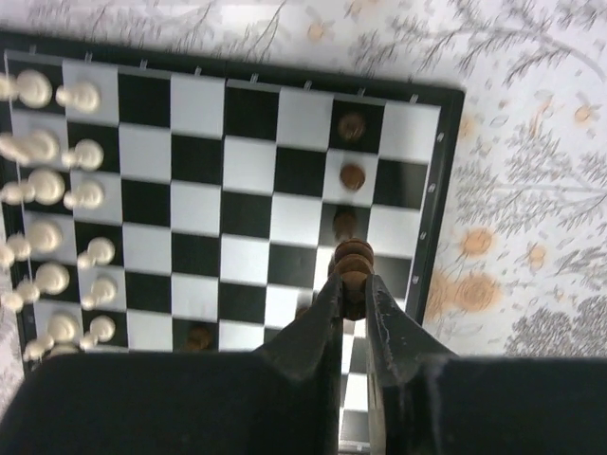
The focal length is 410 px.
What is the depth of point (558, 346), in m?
0.311
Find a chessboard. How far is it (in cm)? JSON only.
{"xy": [174, 156], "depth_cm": 25.2}
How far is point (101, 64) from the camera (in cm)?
23.6
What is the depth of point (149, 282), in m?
0.276
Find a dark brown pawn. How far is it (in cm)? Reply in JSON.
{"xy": [350, 123], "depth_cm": 24.4}
